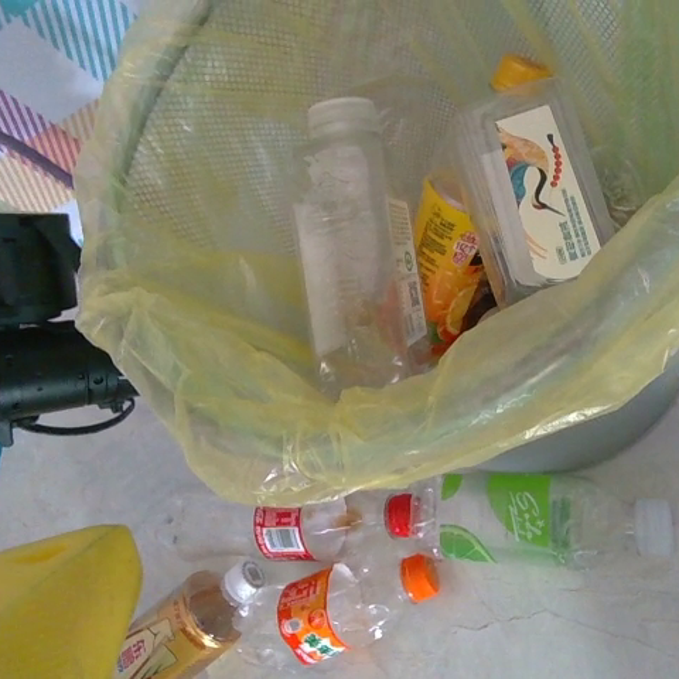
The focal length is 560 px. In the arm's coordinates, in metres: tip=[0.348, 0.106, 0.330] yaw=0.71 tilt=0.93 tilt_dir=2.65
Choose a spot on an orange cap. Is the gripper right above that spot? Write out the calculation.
Orange cap: pixel (419, 573)
Where the gripper would land: (627, 562)
Offset right in the picture ≈ -0.135 m
Offset up in the picture ≈ -0.005 m
Picture right, in the arm's axes = (cos(yaw), sin(yaw)) = (cos(0.71), sin(0.71)) = (0.758, 0.652)
Picture up, in the arm's axes = (-sin(yaw), cos(yaw)) = (-0.652, 0.758)
Move = offset right · picture right + offset up · picture up = -0.135 · (0.758, 0.652) + (-0.005) · (-0.652, 0.758) = (-0.099, -0.092) m
New position = tip + move = (0.348, 0.106) + (-0.099, -0.092) = (0.249, 0.014) m
Length of the move = √((-0.099)² + (-0.092)²) = 0.135 m
Lined up (within 0.02 m)? 0.135 ≥ 0.02, so no
